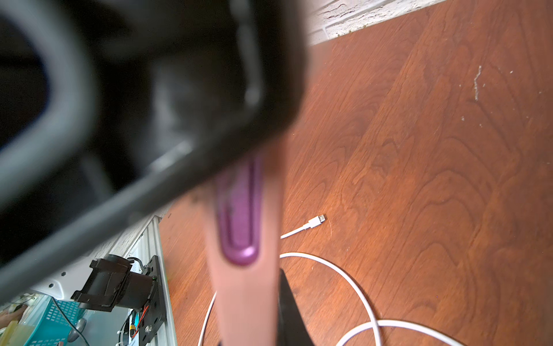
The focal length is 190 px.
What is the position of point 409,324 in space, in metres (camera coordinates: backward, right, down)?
(-0.163, 0.121, 0.121)

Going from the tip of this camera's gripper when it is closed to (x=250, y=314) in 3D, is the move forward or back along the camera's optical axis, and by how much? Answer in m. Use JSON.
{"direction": "back", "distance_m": 0.042}

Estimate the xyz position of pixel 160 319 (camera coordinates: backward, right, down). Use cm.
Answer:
(-37.5, -20.5, 26.9)

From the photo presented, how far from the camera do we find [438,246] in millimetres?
177

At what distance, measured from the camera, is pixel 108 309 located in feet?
1.22

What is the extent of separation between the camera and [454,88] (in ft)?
0.79

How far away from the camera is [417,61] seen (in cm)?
29.6

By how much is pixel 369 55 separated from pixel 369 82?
3.07 inches

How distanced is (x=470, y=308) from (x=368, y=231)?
0.09 m

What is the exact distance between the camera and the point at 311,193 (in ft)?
1.00

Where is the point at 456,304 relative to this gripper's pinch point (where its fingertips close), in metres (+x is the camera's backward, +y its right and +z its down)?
(-0.058, 0.150, 0.049)

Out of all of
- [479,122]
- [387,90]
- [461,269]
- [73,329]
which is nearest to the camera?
[461,269]

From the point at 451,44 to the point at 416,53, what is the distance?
1.68 inches

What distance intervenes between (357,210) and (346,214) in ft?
0.05

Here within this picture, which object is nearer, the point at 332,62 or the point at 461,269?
the point at 461,269

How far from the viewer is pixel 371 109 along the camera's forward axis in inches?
12.16

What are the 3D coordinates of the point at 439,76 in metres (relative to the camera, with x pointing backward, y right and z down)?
(-0.261, 0.233, -0.117)

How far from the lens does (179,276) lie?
42.7 centimetres

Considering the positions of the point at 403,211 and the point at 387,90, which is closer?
the point at 403,211

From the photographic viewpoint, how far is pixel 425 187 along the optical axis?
207 mm

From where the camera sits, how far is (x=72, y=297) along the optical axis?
1.070 feet

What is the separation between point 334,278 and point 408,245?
0.274 ft

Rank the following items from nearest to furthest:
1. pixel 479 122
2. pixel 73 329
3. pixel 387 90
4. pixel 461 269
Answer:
pixel 461 269
pixel 479 122
pixel 387 90
pixel 73 329

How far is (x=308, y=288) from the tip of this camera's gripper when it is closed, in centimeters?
17.0

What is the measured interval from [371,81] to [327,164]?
164 mm

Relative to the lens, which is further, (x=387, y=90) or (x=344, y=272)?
(x=387, y=90)

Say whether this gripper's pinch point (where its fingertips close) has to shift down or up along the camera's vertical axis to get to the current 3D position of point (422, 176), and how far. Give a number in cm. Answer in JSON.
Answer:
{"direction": "up", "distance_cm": 4.4}
